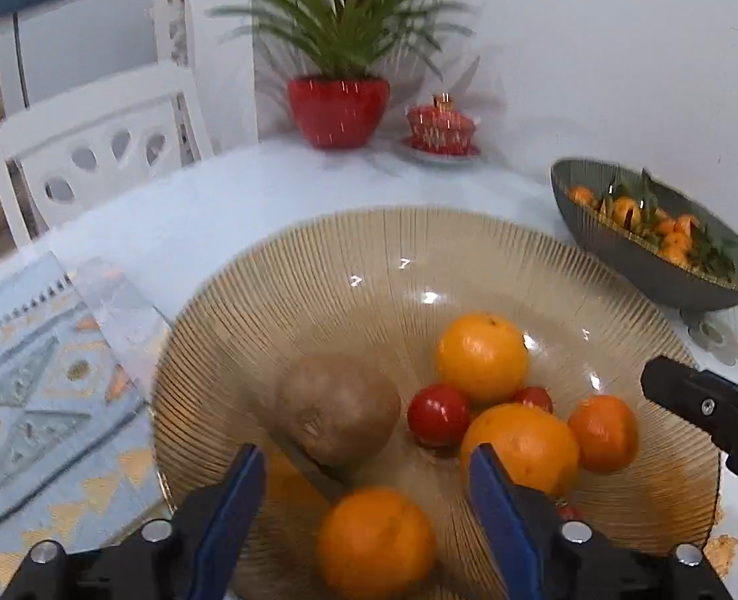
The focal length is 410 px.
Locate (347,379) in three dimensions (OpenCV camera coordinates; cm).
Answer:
(-1.0, 3.6, 18.6)

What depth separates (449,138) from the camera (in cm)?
52.9

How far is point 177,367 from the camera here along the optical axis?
0.168m

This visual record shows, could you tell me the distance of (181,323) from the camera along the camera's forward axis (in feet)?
0.595

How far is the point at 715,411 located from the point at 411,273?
0.208 meters

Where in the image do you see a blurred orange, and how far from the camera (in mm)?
[376, 541], 126 mm

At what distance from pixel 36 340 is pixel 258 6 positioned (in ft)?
1.782

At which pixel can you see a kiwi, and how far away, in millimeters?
(337, 418), 178 millimeters

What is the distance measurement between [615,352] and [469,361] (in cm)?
10.0

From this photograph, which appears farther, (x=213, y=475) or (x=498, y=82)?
(x=498, y=82)

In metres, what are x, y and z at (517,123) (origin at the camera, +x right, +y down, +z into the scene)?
(0.219, -0.269, 0.548)

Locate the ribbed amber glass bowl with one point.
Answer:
(497, 256)

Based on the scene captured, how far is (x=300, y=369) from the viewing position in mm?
193

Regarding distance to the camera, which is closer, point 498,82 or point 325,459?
point 325,459

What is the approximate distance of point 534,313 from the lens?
262 millimetres

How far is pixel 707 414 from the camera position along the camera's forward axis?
102mm

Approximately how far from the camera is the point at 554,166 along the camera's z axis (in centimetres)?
39.8

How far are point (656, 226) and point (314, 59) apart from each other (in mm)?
502

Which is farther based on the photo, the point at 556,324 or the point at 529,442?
the point at 556,324

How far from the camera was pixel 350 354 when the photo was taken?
252mm
